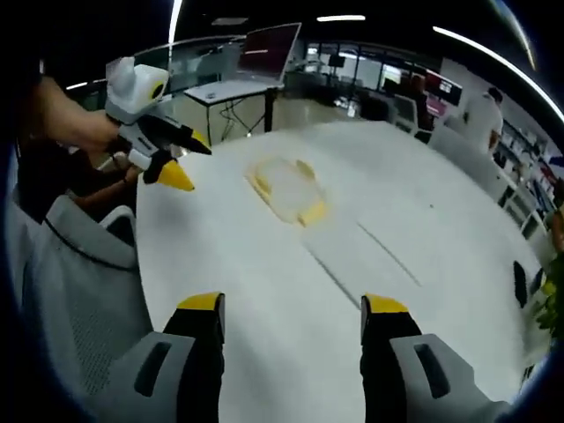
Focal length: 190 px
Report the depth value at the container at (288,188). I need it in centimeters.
36.1
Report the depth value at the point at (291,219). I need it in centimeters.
30.3
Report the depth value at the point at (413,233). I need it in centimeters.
30.2
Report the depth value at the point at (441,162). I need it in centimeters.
62.0
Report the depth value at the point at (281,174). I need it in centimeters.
39.1
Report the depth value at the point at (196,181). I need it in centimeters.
35.9
